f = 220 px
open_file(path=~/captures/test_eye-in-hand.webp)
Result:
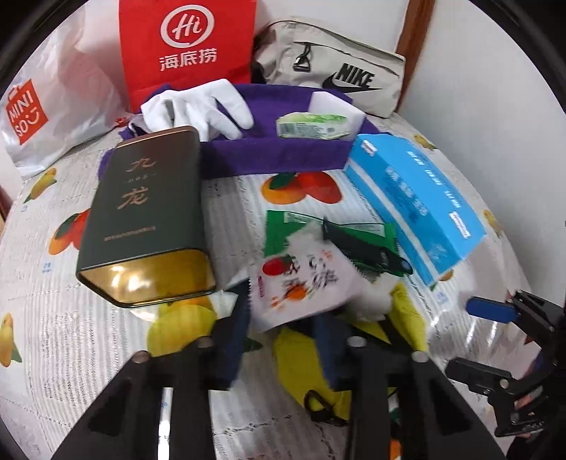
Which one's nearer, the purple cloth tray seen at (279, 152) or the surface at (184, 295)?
The nearer to the camera, of the purple cloth tray seen at (279, 152) and the surface at (184, 295), is the surface at (184, 295).
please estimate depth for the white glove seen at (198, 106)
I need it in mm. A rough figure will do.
Along the camera's viewing axis, the white glove seen at (198, 106) is 184 mm out.
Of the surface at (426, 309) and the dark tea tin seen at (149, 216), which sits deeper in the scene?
Looking at the surface at (426, 309) and the dark tea tin seen at (149, 216), the one further back is the surface at (426, 309).
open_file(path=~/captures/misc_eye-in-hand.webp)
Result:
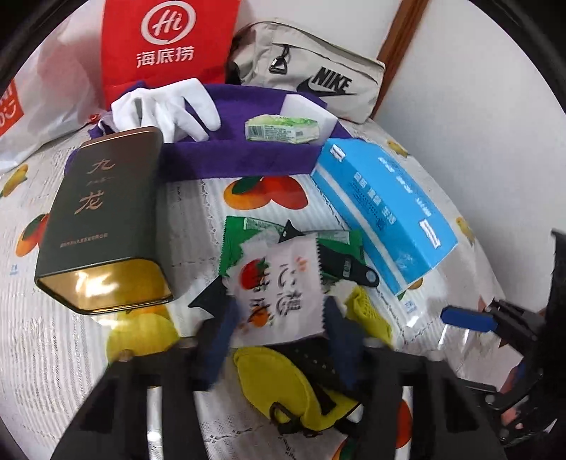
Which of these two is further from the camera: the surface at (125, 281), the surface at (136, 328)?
Between the surface at (125, 281) and the surface at (136, 328), the greater distance from the camera belongs to the surface at (136, 328).
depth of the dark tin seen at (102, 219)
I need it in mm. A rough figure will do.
Along the camera's viewing axis, the dark tin seen at (102, 219) is 80 mm out.
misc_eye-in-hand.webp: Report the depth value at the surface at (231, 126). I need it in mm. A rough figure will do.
The surface at (231, 126) sits 259 mm from the camera.
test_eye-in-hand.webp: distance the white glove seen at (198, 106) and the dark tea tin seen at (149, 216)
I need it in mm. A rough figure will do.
A string stretched from the white glove seen at (198, 106) to the dark tea tin seen at (149, 216) would measure 161 mm.
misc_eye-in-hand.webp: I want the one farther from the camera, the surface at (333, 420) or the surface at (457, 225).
Given the surface at (333, 420) and the surface at (457, 225), the farther one from the lens is the surface at (457, 225).
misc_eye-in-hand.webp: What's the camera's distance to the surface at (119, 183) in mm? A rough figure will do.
Along the camera's viewing axis, the surface at (119, 183) is 93 mm out.
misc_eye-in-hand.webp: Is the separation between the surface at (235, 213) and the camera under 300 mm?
Yes
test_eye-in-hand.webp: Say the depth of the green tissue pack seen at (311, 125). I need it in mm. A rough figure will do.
The distance between the lens and the green tissue pack seen at (311, 125) is 204 mm.
